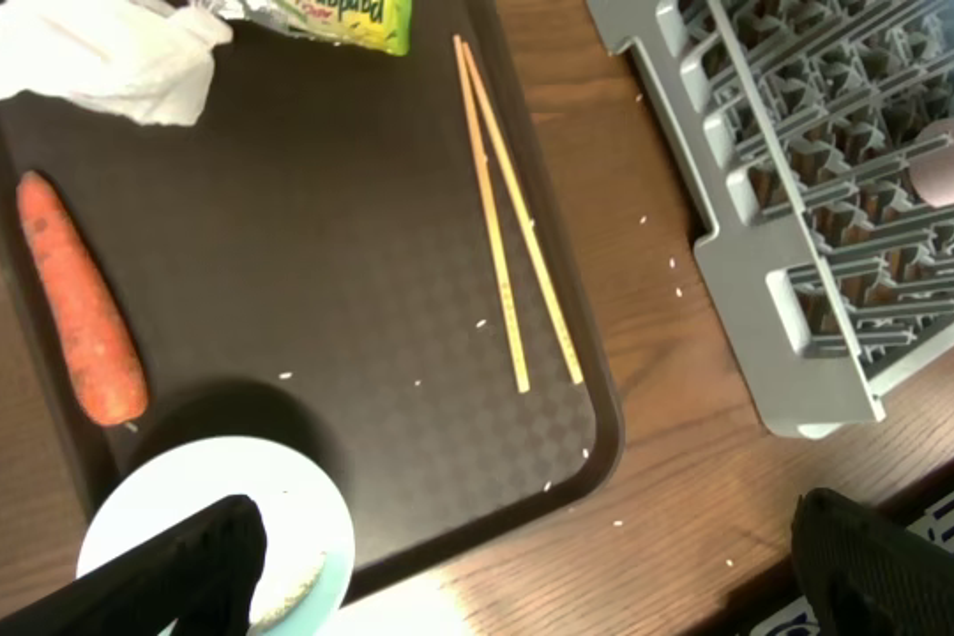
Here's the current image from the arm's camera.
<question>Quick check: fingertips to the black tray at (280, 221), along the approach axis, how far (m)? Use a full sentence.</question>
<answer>Only counting the approach direction, the black tray at (280, 221) is forward of the fingertip plane by 0.257 m.</answer>
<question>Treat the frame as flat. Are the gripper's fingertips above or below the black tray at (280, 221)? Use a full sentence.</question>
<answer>The gripper's fingertips appear below the black tray at (280, 221) in the frame.</answer>
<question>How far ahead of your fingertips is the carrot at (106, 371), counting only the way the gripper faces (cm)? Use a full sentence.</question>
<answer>Only counting the approach direction, the carrot at (106, 371) is forward of the fingertip plane by 17.0 cm.</answer>
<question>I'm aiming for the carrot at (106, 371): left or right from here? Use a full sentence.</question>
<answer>To grasp the carrot at (106, 371), the jaws have to slide left.</answer>
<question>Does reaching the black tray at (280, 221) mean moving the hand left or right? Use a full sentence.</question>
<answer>To line up with the black tray at (280, 221), the gripper must shift left.</answer>
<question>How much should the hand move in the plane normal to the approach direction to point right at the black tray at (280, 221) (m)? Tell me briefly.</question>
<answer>Move 0.147 m left and 0.025 m down.</answer>
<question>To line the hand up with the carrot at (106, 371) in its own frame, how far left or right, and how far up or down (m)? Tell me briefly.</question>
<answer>Go 0.209 m left and 0.076 m down.</answer>
